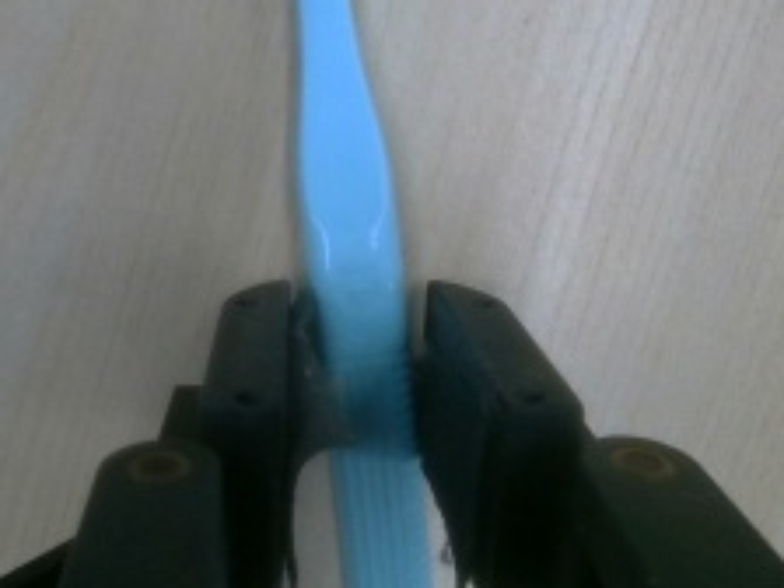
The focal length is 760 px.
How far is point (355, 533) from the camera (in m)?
0.099
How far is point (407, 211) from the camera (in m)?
0.109
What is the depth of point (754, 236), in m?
0.107
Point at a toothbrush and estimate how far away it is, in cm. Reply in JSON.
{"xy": [344, 204], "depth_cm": 11.0}
